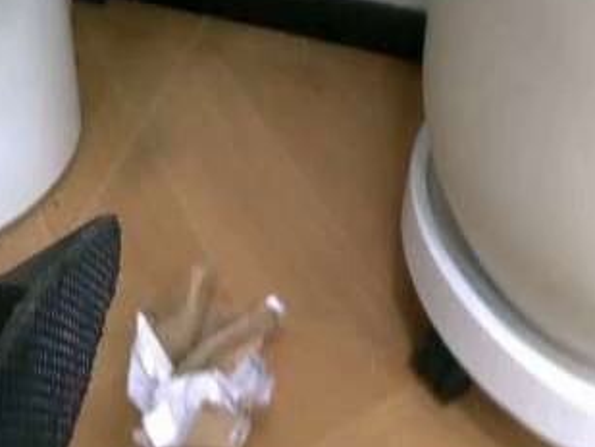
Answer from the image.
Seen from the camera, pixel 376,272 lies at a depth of 702 mm.
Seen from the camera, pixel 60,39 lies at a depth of 706 mm.
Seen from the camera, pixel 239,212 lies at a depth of 752 mm.
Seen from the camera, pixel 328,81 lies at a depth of 925 mm.
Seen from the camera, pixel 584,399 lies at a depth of 481 mm.
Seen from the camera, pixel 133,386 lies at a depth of 550 mm.
